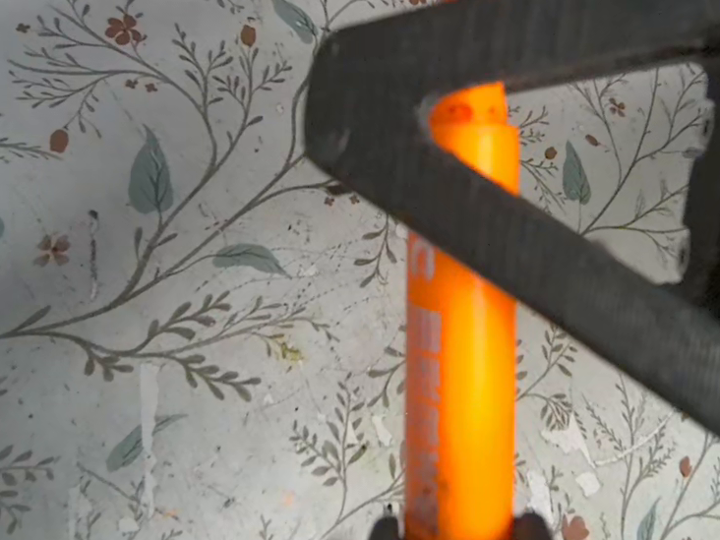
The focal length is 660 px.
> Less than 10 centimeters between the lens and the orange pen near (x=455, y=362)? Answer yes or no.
Yes
